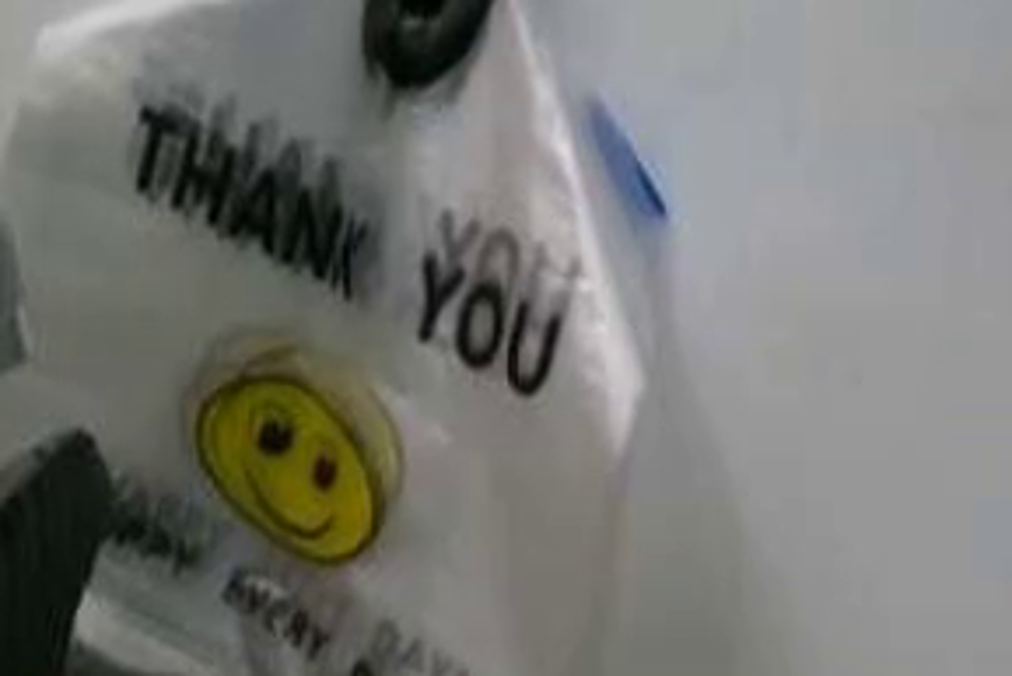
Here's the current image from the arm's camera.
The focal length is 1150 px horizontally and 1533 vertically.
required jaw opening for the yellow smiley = 95 millimeters.
